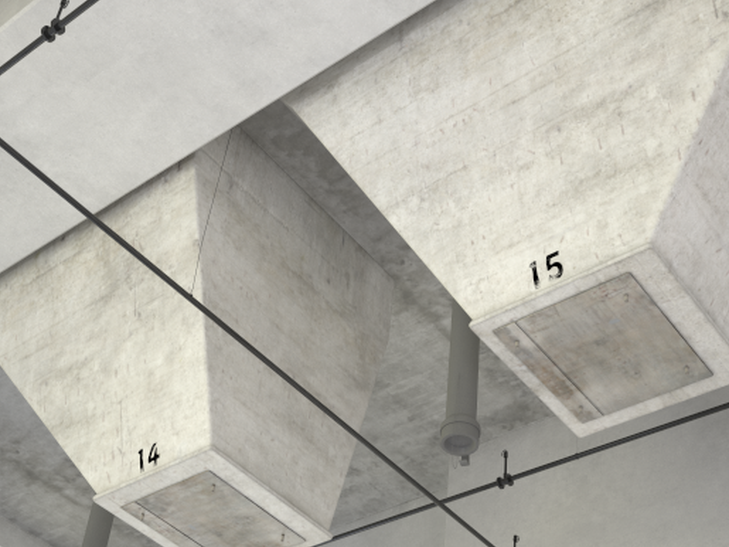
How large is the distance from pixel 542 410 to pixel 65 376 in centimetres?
465

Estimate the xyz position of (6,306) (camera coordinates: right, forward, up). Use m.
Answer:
(-2.79, 9.70, -0.26)

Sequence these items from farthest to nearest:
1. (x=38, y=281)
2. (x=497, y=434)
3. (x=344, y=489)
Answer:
(x=344, y=489) → (x=497, y=434) → (x=38, y=281)

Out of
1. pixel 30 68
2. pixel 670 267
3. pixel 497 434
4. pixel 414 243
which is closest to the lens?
pixel 670 267

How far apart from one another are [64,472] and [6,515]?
126 centimetres

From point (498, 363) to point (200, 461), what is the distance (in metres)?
4.03

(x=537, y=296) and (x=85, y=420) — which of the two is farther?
(x=85, y=420)

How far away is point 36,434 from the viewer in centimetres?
1250

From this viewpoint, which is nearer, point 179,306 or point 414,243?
point 414,243

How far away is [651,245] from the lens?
636 cm

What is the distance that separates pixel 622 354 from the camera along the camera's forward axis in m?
6.92

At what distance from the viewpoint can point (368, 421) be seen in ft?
39.0

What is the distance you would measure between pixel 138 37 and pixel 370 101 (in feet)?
4.92

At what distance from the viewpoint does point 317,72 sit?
26.7 feet

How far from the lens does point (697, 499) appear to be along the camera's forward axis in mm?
9922

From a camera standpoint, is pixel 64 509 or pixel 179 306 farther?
pixel 64 509

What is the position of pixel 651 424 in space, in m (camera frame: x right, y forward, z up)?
(2.49, 10.72, -1.30)

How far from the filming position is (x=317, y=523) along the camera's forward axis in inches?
324

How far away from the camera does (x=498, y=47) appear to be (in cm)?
750

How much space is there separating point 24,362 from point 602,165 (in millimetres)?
4737

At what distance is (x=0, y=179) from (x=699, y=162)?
4.97 meters

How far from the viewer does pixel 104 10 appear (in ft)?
26.0

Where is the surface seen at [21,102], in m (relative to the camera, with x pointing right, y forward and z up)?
(-2.28, 8.50, 1.12)
